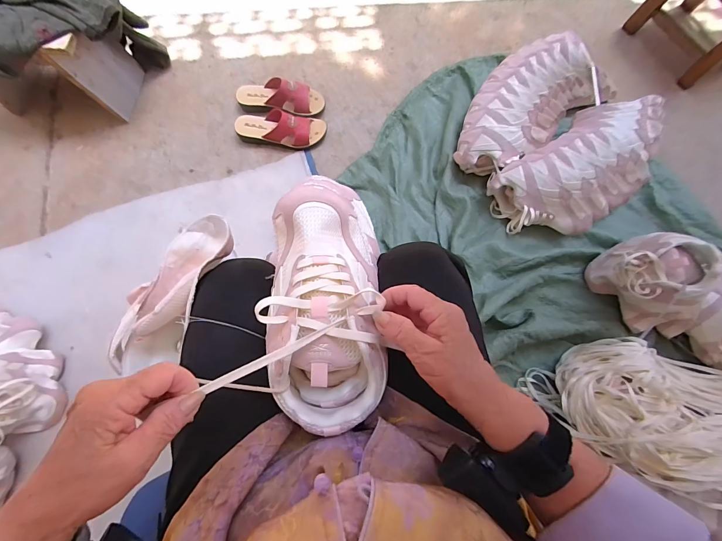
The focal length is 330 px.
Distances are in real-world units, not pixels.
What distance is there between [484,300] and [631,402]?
0.30m

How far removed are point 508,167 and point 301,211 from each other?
0.64 meters

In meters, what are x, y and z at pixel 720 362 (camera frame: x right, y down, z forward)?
(0.792, 0.202, 0.731)

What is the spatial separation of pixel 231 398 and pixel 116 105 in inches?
35.68

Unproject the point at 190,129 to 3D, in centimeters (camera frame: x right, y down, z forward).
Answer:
(-44.8, -36.9, 86.7)

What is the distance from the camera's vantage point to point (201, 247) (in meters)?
0.43

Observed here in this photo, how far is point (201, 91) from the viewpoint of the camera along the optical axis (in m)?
0.90

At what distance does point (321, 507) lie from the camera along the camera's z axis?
0.19m

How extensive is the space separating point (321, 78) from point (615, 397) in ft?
3.37

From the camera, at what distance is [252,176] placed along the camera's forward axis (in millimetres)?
833

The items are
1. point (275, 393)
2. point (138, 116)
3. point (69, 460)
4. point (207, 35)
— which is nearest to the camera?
point (69, 460)

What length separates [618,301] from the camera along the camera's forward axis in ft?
2.66

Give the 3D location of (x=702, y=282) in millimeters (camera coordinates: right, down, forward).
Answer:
(655, 23, 637)

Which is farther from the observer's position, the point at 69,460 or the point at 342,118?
the point at 342,118

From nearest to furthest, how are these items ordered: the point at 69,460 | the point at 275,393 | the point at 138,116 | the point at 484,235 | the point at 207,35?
the point at 69,460, the point at 275,393, the point at 484,235, the point at 138,116, the point at 207,35

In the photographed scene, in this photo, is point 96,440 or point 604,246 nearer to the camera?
point 96,440

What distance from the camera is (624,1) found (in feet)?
3.76

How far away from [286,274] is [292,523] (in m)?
0.20

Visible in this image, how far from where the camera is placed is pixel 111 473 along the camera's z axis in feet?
0.64

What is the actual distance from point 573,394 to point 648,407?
0.374ft

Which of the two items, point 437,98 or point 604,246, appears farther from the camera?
point 437,98

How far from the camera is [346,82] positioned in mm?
938

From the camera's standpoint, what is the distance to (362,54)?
3.239 feet
